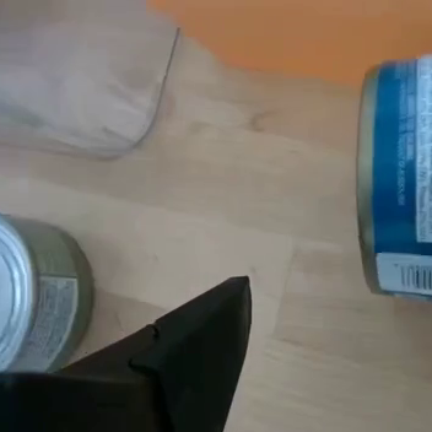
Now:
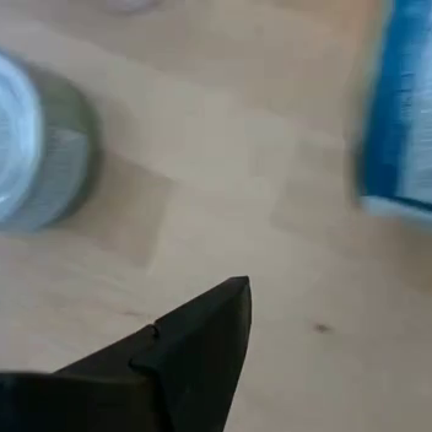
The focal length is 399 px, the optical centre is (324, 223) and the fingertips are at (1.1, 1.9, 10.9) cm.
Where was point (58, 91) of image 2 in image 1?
[46, 241]
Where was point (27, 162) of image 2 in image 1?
[18, 319]
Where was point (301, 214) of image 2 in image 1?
[306, 323]
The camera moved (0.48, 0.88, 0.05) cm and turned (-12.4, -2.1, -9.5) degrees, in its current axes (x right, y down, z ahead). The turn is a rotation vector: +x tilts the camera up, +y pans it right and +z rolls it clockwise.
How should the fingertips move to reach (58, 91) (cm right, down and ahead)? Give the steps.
In image 1: (46, 241)
Lens distortion: small, but there's too little parallax to triangulate reliably
Estimated depth ≈ 18.3 cm
Right of the camera ≈ -12.4 cm
Down from the camera ≈ -6.1 cm
Offset = (right, down, depth) - fingertips = (-12.4, -6.1, 18.3) - (1.1, 1.9, 10.9) = (-13.5, -8.0, 7.4) cm
Between the fingers? no
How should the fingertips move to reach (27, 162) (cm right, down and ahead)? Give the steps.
In image 1: (18, 319)
Lens distortion: small
Corrected for the turn = (18, 319) rotated by (12.4, 2.1, 9.5) degrees = (41, 182)
Parallax in y = 182 - 162 = 20 px
Pixels from centre = 182 - 223 = -41 px
Depth = (focal length * move down - pixels from centre * move ahead) / parallax = (399 * 0.88 - (-41) * 0.05) / 20 = (351.12 - (-2.05)) / 20 = 353.17 / 20 = 17.7 cm
Right of the camera ≈ -13.4 cm
Down from the camera ≈ -2.7 cm
Offset = (right, down, depth) - fingertips = (-13.4, -2.7, 17.7) - (1.1, 1.9, 10.9) = (-14.5, -4.6, 6.8) cm
Between the fingers? no
